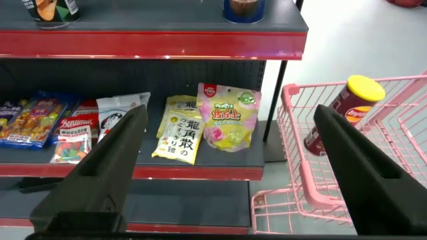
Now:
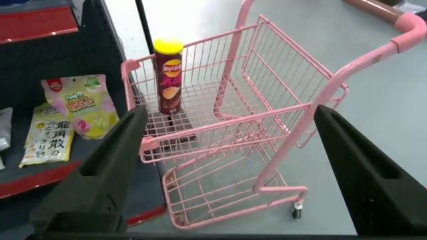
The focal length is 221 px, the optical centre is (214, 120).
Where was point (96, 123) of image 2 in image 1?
[231, 136]
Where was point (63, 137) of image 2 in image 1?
[192, 138]
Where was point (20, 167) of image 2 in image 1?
[152, 156]
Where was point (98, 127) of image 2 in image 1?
[230, 140]
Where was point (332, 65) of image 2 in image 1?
out of view
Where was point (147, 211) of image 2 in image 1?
[230, 228]
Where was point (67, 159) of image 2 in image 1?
[193, 162]
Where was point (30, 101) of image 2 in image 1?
[166, 91]
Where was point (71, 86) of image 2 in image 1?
[225, 95]
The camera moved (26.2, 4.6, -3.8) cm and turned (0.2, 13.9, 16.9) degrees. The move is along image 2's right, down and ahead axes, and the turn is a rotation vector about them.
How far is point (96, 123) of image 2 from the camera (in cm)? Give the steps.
Match in image 1: (231, 136)
Lens distortion: small
Corrected for the turn = (231, 136) rotated by (-0.2, -13.9, -16.9) degrees = (182, 139)
Parallax in x = 182 - 96 = 86 px
Pixels from centre = 182 - 214 = -32 px
Depth = (focal length · move right - pixels from centre · move ahead) / parallax = (221 · 26.2 - (-32) · (-3.8)) / 86 = (5790.2 - 121.6) / 86 = 5668.6 / 86 = 65.9 cm
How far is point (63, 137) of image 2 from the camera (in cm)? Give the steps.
Match in image 1: (192, 138)
Lens distortion: small
Corrected for the turn = (192, 138) rotated by (-0.2, -13.9, -16.9) degrees = (143, 154)
Parallax in x = 143 - 63 = 80 px
Pixels from centre = 143 - 214 = -71 px
Depth = (focal length · move right - pixels from centre · move ahead) / parallax = (221 · 26.2 - (-71) · (-3.8)) / 80 = (5790.2 - 269.8) / 80 = 5520.4 / 80 = 69.0 cm
